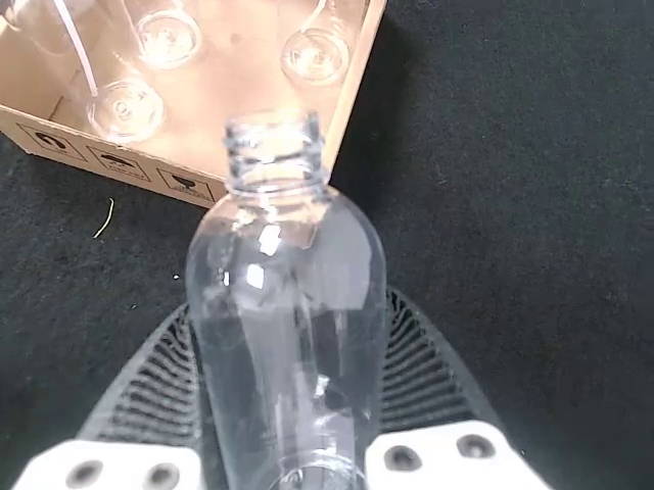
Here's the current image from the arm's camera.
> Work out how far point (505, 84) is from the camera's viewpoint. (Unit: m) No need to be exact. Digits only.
0.27
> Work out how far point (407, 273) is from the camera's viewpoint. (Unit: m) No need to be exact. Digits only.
0.23
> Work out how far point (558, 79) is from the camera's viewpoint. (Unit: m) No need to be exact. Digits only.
0.27
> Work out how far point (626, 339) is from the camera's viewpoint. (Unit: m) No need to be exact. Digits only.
0.23
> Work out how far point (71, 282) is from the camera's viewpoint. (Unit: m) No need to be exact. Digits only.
0.22
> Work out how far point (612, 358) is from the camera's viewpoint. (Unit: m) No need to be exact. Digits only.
0.23
